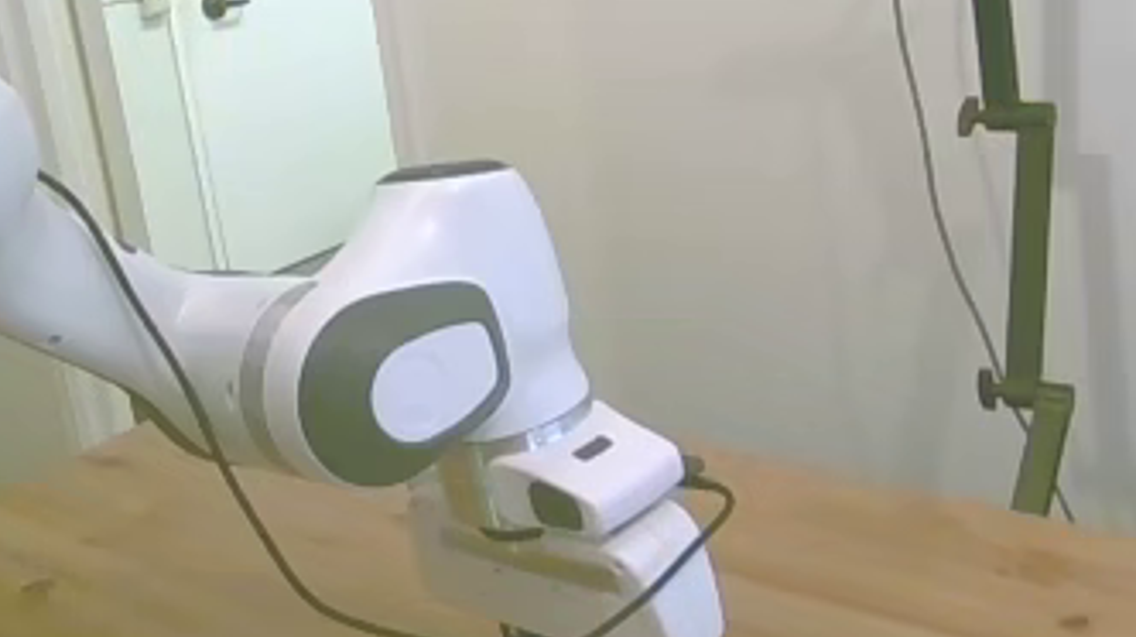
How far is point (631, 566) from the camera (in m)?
0.619
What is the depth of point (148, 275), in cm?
64.3
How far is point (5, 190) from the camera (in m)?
0.483
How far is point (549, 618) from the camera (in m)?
0.693
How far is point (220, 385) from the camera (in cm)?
62.1
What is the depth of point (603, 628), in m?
0.660
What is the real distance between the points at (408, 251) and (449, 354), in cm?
5.2
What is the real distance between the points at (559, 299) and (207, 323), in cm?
17.1
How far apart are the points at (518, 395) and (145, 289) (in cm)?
18.5
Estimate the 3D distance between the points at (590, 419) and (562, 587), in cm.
8.6
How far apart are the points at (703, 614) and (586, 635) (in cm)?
6.8
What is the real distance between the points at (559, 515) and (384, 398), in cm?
11.4
